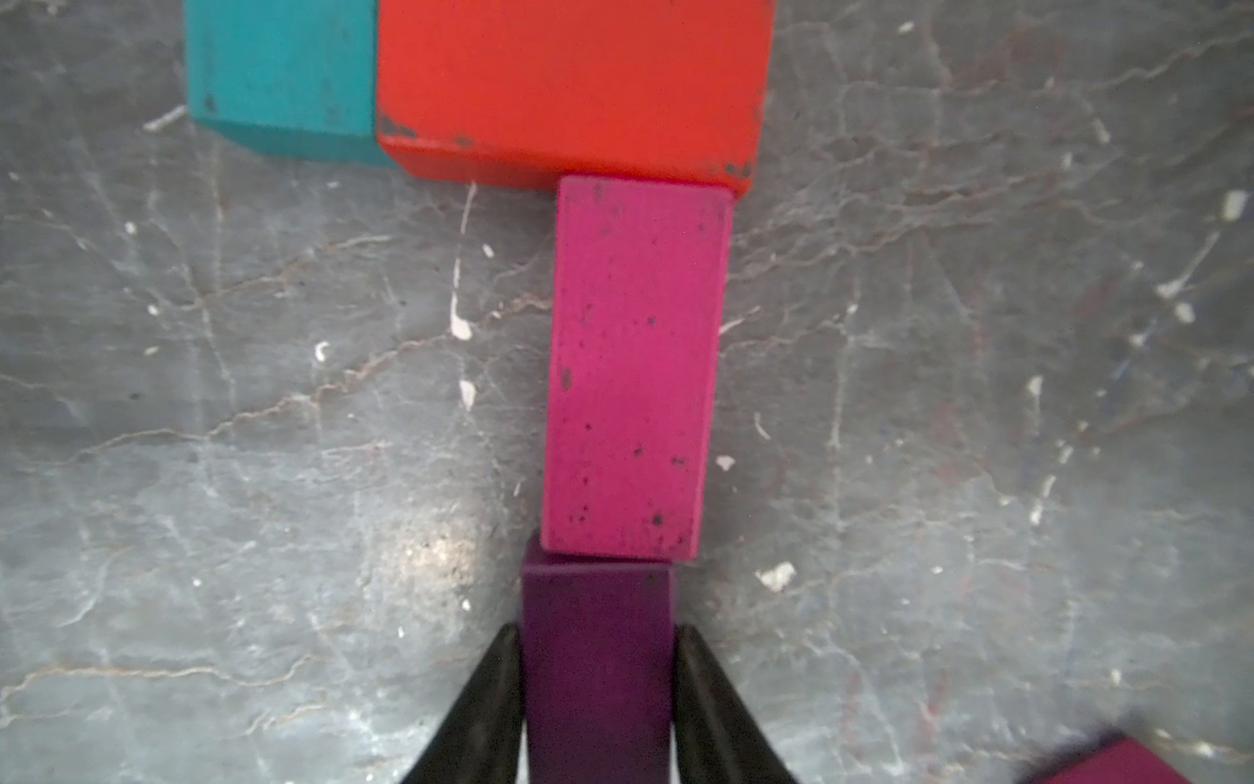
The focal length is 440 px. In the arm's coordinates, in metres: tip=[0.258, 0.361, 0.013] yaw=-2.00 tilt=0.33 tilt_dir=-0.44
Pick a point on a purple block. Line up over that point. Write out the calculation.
Purple block: pixel (599, 597)
Spot straight below the gripper: (607, 643)
Error right in the image ≈ -0.002 m
Error up in the image ≈ 0.018 m
Image right, in the arm's axes = (cos(yaw), sin(yaw)) = (cos(-2.00), sin(-2.00)) = (-0.416, -0.909)
Image up, in the arm's axes = (-sin(yaw), cos(yaw)) = (0.909, -0.416)
Move = error right · image right + error up · image up = -0.002 · (-0.416, -0.909) + 0.018 · (0.909, -0.416) = (0.017, -0.006) m
Goal = tip + move = (0.258, 0.361) + (0.017, -0.006) = (0.275, 0.355) m
Length of the move = √(0.017² + (-0.006)²) = 0.018 m
Lined up before the move (within 0.02 m)? 0.018 < 0.02, so yes
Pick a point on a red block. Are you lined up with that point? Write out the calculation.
Red block: pixel (573, 82)
Spot straight below the gripper: (607, 643)
Error right in the image ≈ -0.006 m
Error up in the image ≈ 0.097 m
Image right, in the arm's axes = (cos(yaw), sin(yaw)) = (cos(-2.00), sin(-2.00)) = (-0.416, -0.909)
Image up, in the arm's axes = (-sin(yaw), cos(yaw)) = (0.909, -0.416)
Move = error right · image right + error up · image up = -0.006 · (-0.416, -0.909) + 0.097 · (0.909, -0.416) = (0.091, -0.035) m
Goal = tip + move = (0.258, 0.361) + (0.091, -0.035) = (0.349, 0.326) m
Length of the move = √(0.091² + (-0.035)²) = 0.097 m
Lined up (within 0.02 m)? 0.097 ≥ 0.02, so no
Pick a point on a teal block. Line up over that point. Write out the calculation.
Teal block: pixel (280, 65)
Spot straight below the gripper: (607, 643)
Error right in the image ≈ -0.051 m
Error up in the image ≈ 0.099 m
Image right, in the arm's axes = (cos(yaw), sin(yaw)) = (cos(-2.00), sin(-2.00)) = (-0.416, -0.909)
Image up, in the arm's axes = (-sin(yaw), cos(yaw)) = (0.909, -0.416)
Move = error right · image right + error up · image up = -0.051 · (-0.416, -0.909) + 0.099 · (0.909, -0.416) = (0.111, 0.005) m
Goal = tip + move = (0.258, 0.361) + (0.111, 0.005) = (0.369, 0.366) m
Length of the move = √(0.111² + 0.005²) = 0.111 m
Lined up before the move (within 0.02 m)? 0.111 ≥ 0.02, so no
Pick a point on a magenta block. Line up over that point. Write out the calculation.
Magenta block: pixel (633, 368)
Spot straight below the gripper: (607, 643)
Error right in the image ≈ 0.004 m
Error up in the image ≈ 0.057 m
Image right, in the arm's axes = (cos(yaw), sin(yaw)) = (cos(-2.00), sin(-2.00)) = (-0.416, -0.909)
Image up, in the arm's axes = (-sin(yaw), cos(yaw)) = (0.909, -0.416)
Move = error right · image right + error up · image up = 0.004 · (-0.416, -0.909) + 0.057 · (0.909, -0.416) = (0.050, -0.027) m
Goal = tip + move = (0.258, 0.361) + (0.050, -0.027) = (0.308, 0.334) m
Length of the move = √(0.050² + (-0.027)²) = 0.057 m
Lined up before the move (within 0.02 m)? 0.057 ≥ 0.02, so no
